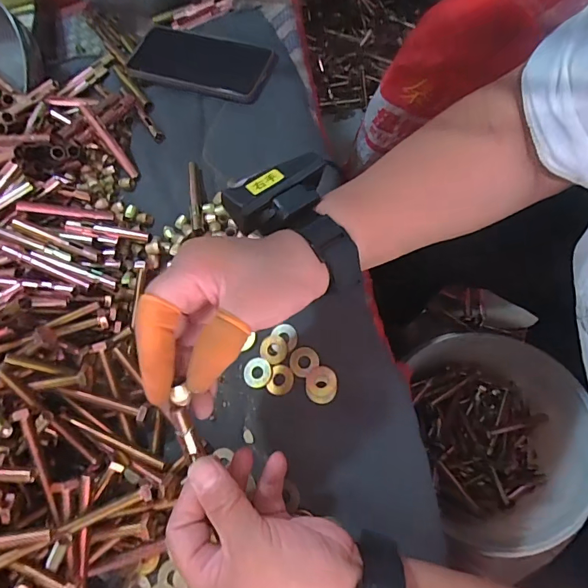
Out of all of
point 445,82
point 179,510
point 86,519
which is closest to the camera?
point 179,510

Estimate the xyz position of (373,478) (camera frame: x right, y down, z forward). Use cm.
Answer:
(5.9, 13.7, 31.4)

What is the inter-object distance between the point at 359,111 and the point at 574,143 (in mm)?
864

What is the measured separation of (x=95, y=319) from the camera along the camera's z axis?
0.360m

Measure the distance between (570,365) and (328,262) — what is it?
443 millimetres

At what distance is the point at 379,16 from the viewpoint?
3.371 feet

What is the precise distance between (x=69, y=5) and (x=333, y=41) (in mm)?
642

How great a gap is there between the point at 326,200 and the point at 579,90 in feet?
0.530

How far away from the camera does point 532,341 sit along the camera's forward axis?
55.9cm

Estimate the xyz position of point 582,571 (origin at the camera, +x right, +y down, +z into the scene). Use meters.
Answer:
(0.305, 0.293, 0.448)

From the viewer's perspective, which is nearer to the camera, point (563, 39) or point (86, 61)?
point (563, 39)

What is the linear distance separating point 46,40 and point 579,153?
0.655 meters

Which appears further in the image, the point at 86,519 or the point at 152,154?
the point at 152,154

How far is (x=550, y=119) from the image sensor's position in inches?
10.56

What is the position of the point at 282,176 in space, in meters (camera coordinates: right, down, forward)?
(-0.007, -0.077, 0.278)

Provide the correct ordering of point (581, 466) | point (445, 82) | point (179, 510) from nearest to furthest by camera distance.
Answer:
point (179, 510), point (445, 82), point (581, 466)

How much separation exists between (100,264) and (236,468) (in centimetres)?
23.7

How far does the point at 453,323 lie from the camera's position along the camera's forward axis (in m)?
0.803

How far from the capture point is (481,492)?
1.978 ft

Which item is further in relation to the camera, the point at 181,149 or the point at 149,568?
the point at 181,149

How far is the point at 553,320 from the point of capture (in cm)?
53.7

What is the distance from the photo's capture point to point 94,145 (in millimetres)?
458

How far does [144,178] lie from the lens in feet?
1.490
